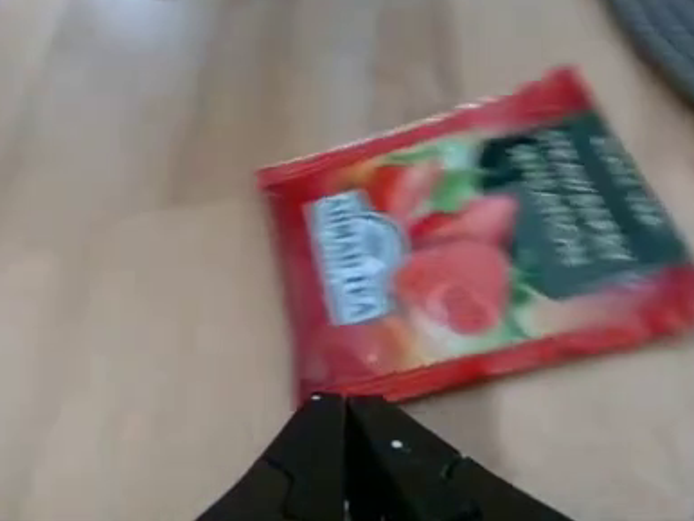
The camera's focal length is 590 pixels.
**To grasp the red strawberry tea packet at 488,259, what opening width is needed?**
approx. 7.5 centimetres

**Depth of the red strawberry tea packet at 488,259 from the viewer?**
approx. 11.7 centimetres

